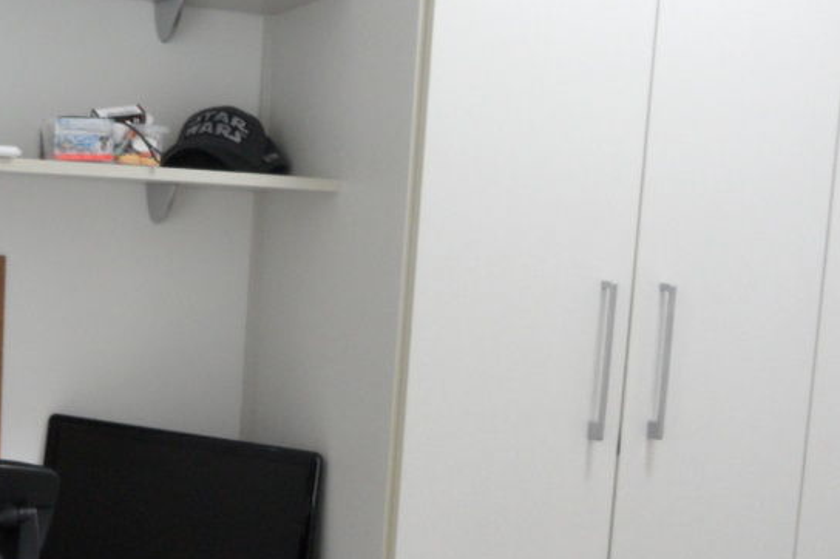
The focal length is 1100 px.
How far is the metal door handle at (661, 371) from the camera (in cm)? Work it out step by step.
Edge pixels: (668, 283), (655, 441)
Physical size ≈ 22.4 cm
Size in the image = sqrt((668 - 655)^2 + (441 - 283)^2) = 159 px
Distance from the camera = focal length * physical size / size in the image = 1100 * 22.4 / 159 = 155.0 cm
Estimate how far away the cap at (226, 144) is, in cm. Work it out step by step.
Edge pixels: (162, 153), (290, 162)
Physical size ≈ 19.9 cm
Size in the image = sqrt((290 - 162)^2 + (162 - 153)^2) = 128 px
Distance from the camera = focal length * physical size / size in the image = 1100 * 19.9 / 128 = 171.0 cm
